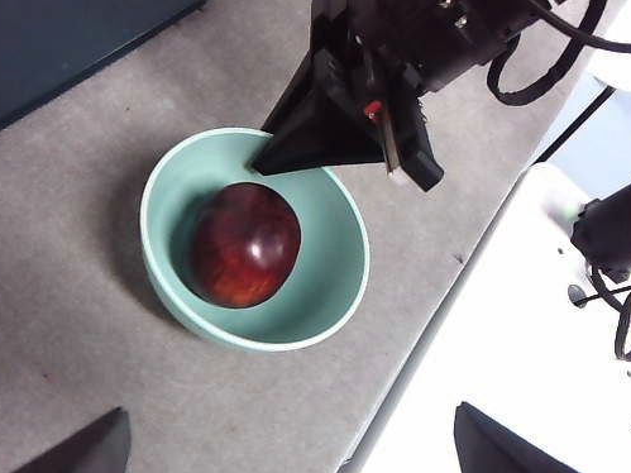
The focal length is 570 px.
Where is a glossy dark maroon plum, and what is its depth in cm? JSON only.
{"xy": [247, 238], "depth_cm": 28.2}
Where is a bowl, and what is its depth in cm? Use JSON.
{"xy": [319, 295], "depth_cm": 31.1}
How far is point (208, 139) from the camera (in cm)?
29.4
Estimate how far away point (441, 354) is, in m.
0.372
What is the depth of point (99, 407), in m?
0.276
